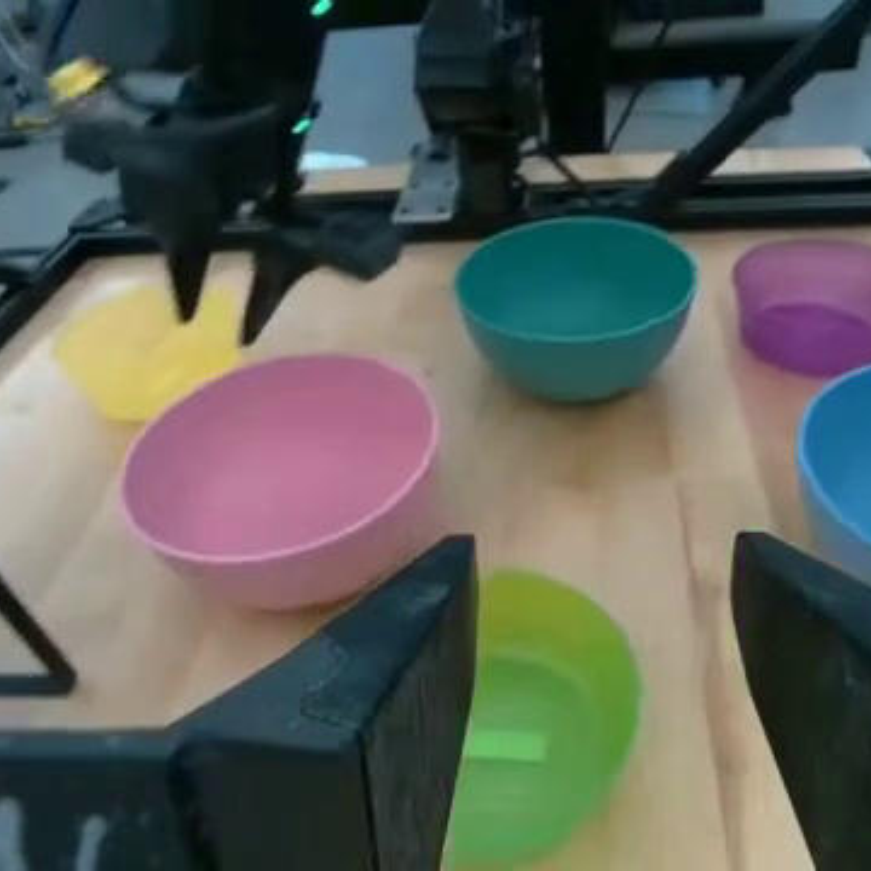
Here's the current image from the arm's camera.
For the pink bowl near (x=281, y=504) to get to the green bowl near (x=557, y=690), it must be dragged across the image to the right.
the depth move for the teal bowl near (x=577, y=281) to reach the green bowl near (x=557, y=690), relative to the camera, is closer
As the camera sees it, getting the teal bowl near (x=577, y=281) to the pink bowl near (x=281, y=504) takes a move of 161 mm to the left, 142 mm down and 119 mm back.
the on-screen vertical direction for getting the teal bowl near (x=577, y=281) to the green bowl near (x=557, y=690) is down
